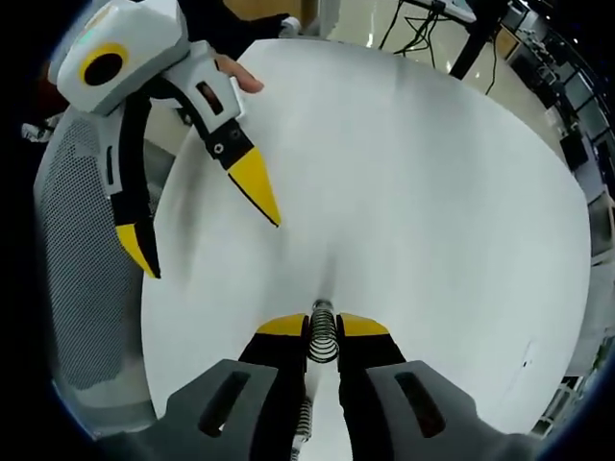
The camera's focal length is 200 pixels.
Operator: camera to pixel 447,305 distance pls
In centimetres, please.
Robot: 16.3
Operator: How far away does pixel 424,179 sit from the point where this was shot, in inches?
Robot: 7.4
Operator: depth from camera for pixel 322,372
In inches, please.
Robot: 6.0
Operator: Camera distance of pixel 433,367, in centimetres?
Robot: 14.9
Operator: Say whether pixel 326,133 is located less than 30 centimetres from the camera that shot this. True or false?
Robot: True.
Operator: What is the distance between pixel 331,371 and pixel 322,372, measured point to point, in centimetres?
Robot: 0.8
